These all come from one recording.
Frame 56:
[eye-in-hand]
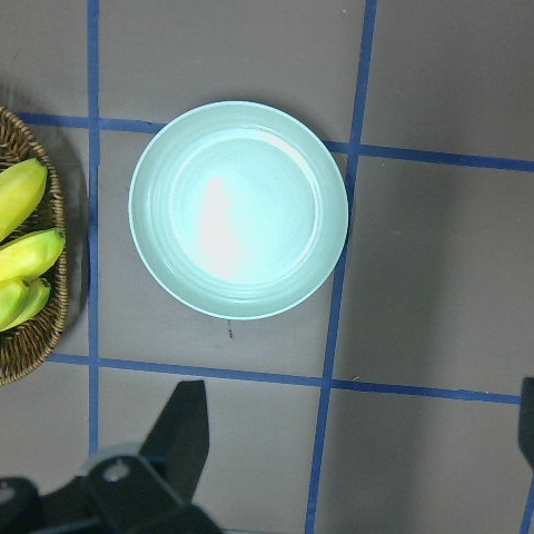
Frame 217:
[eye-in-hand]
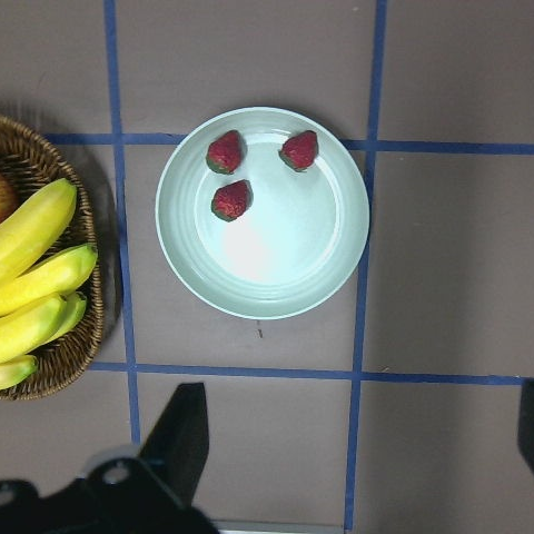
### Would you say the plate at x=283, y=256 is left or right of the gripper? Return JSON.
{"result": "left"}

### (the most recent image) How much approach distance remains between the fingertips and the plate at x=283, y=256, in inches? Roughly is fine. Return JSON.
{"result_in": 13}

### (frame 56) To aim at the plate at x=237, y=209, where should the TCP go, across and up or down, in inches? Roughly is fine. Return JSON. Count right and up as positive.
{"right_in": -4, "up_in": 1}

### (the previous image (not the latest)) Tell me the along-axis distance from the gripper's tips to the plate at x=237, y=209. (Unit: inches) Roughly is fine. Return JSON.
{"result_in": 13}

